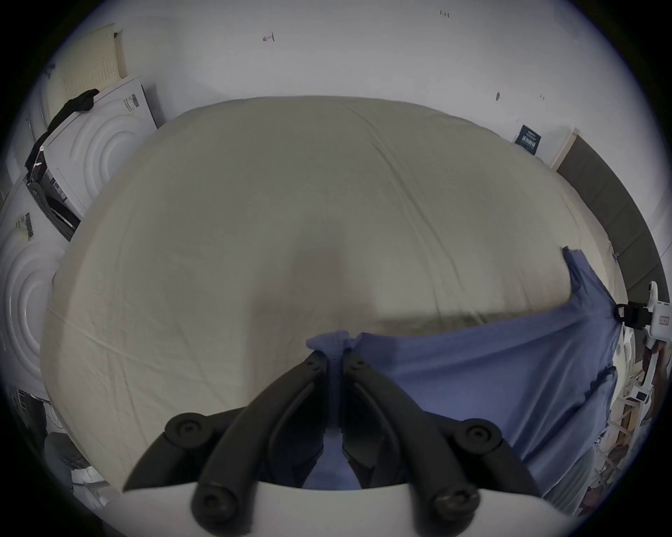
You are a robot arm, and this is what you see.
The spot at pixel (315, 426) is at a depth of 7.4 cm.
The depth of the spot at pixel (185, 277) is 17.5 cm.
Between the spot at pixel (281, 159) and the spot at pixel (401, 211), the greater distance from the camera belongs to the spot at pixel (281, 159).
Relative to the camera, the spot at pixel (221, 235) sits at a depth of 20.1 cm.
